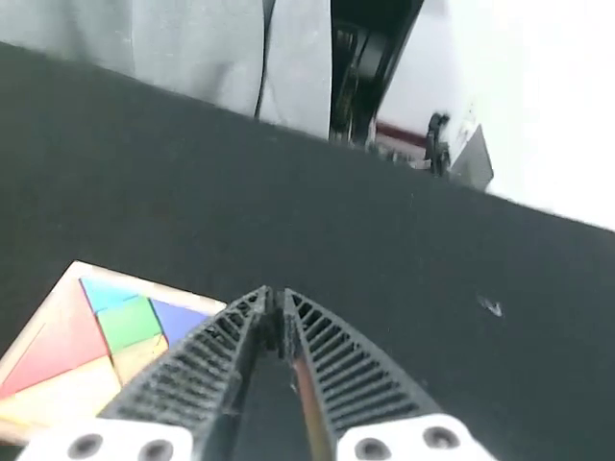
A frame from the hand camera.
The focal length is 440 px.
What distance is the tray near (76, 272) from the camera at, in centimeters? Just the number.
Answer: 32.2
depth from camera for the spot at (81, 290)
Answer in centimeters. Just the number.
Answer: 31.3
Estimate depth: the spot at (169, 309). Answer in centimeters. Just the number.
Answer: 31.4
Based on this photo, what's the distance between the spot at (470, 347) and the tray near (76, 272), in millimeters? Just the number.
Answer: 307
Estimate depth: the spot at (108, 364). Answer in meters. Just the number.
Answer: 0.283
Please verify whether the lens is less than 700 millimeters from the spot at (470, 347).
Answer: yes
